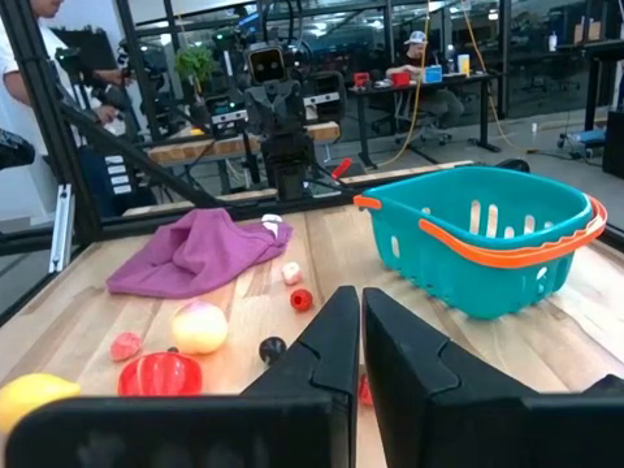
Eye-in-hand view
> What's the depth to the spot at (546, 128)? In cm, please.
approximately 489.1 centimeters
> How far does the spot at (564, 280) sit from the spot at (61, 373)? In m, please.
approximately 0.487 meters
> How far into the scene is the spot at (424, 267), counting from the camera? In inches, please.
approximately 16.6 inches
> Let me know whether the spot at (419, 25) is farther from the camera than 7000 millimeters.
no
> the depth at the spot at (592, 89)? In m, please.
approximately 3.905 meters
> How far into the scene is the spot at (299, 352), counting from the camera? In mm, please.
approximately 71 millimeters
